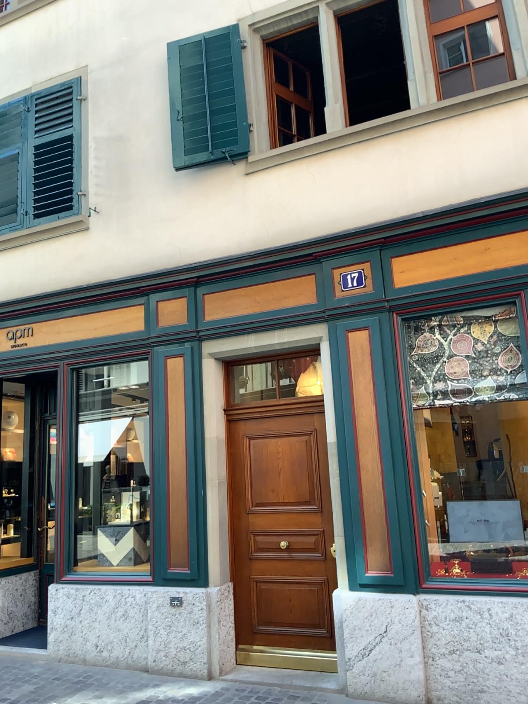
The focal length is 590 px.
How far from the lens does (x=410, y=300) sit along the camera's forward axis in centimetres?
460

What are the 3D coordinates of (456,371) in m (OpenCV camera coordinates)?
(1.48, 0.16, 4.53)

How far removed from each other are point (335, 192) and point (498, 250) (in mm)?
1421

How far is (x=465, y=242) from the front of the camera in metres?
4.45

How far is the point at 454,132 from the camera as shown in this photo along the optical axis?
183 inches

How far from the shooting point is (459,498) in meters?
4.64

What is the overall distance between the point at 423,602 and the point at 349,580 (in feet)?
1.81

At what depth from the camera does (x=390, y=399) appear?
4539 millimetres

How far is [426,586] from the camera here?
13.8ft

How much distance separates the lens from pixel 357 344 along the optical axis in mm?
4691

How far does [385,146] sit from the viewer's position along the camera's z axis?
486 centimetres

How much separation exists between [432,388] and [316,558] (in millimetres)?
1712

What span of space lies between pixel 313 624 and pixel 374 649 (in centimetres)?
72

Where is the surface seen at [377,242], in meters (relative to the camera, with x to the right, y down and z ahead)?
(0.90, -0.87, 4.72)

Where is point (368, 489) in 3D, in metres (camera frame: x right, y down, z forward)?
(0.79, 1.07, 4.49)

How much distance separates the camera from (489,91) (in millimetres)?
4551
